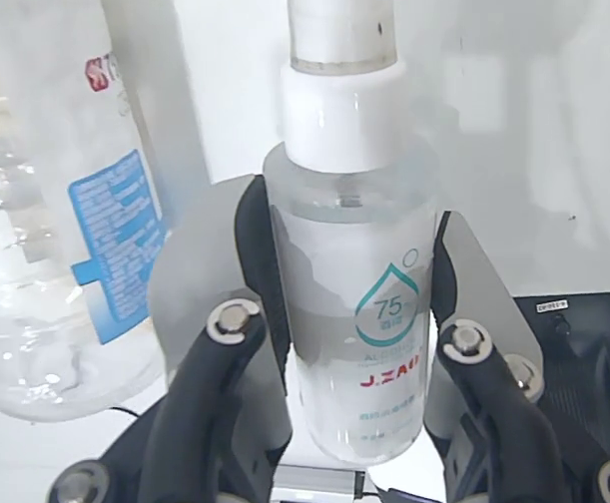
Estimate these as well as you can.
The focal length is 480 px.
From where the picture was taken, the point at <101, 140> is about 0.126 meters away.
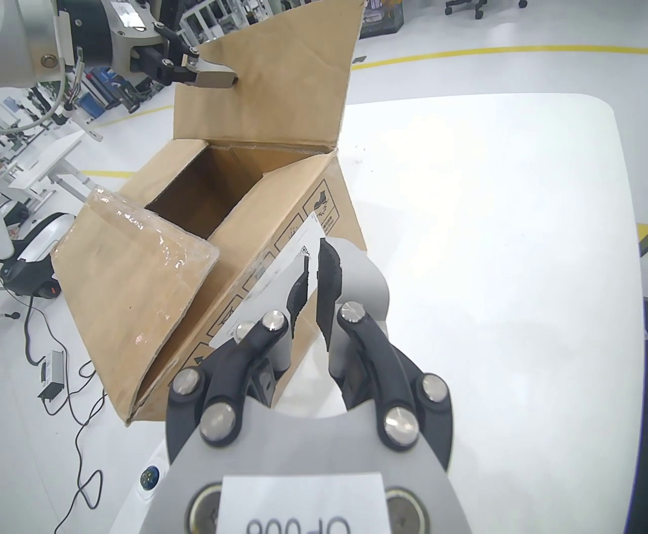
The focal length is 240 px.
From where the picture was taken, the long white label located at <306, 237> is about 0.216 meters away.
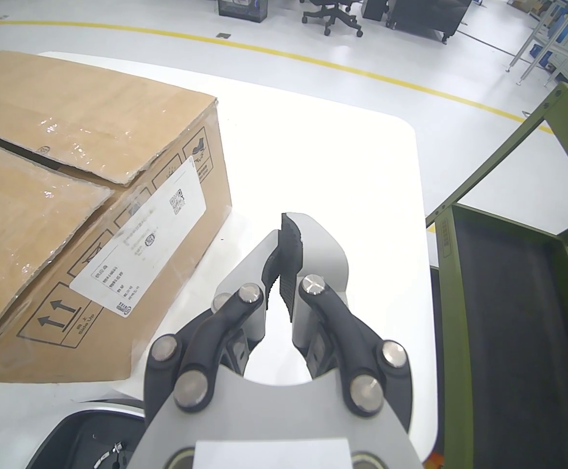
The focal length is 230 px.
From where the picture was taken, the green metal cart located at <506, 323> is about 0.481 meters away.
